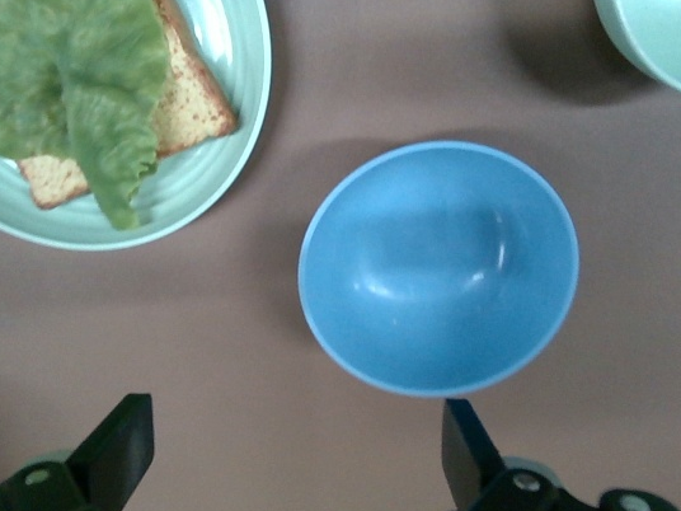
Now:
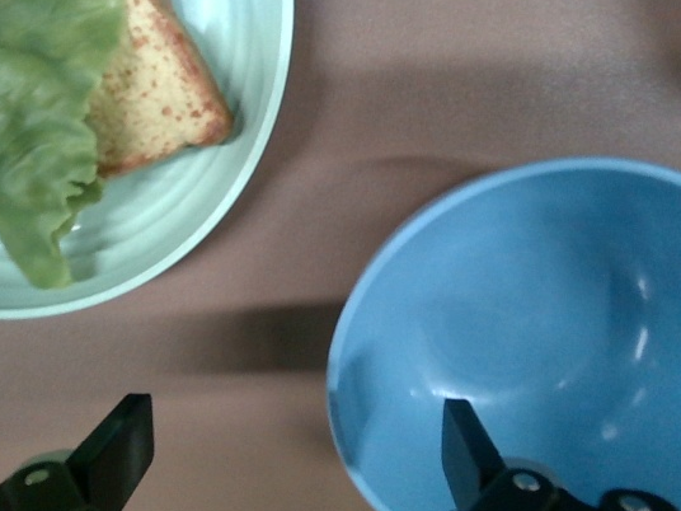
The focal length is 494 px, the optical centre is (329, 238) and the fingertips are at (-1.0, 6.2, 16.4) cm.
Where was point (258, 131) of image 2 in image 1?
[253, 125]
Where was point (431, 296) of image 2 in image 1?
[363, 224]
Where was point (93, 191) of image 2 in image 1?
[153, 168]
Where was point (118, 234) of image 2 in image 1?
[166, 194]
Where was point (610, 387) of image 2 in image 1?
[484, 285]
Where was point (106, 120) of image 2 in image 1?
[158, 123]
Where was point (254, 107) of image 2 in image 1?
[250, 110]
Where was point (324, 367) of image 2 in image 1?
[296, 272]
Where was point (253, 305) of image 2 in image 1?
[253, 239]
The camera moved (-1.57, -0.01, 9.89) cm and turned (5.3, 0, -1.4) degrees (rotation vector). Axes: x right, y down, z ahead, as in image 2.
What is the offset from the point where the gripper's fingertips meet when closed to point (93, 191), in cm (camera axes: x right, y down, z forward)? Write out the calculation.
Match in image 1: (153, 168)
Lens distortion: small
Corrected for the turn = (153, 168) rotated by (-5.3, 0, 1.4) degrees = (156, 210)
Disparity in x = 156 - 93 = 63 px
Pixels from centre = 156 - 329 = -173 px
Depth = (focal length * move right - pixels from centre * move ahead) / disparity = (494 * (-1.57) - (-173) * 9.89) / 63 = (-775.58 - (-1710.97)) / 63 = 935.39 / 63 = 14.8 cm
Right of the camera = (x - centre x) * depth / focal length = (93 - 329) * 14.8 / 494 = -7.1 cm
Down from the camera = (y - centre y) * depth / focal length = (191 - 238) * 14.8 / 494 = -1.4 cm
Offset = (right, down, depth) - fingertips = (-7.1, -1.4, 14.8) - (-1.0, 6.2, 16.4) = (-6.1, -7.6, -1.6) cm
Between the fingers? no
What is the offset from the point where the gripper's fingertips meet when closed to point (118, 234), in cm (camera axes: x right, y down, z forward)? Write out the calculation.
Match in image 1: (166, 194)
Lens distortion: small
Corrected for the turn = (166, 194) rotated by (-5.3, 0, 1.4) degrees = (167, 236)
Disparity in x = 167 - 118 = 49 px
Pixels from centre = 167 - 329 = -162 px
Depth = (focal length * move right - pixels from centre * move ahead) / disparity = (494 * (-1.57) - (-162) * 9.89) / 49 = (-775.58 - (-1602.18)) / 49 = 826.6 / 49 = 16.9 cm
Right of the camera = (x - centre x) * depth / focal length = (118 - 329) * 16.9 / 494 = -7.2 cm
Down from the camera = (y - centre y) * depth / focal length = (234 - 238) * 16.9 / 494 = -0.1 cm
Offset = (right, down, depth) - fingertips = (-7.2, -0.1, 16.9) - (-1.0, 6.2, 16.4) = (-6.2, -6.3, 0.5) cm
Between the fingers? no
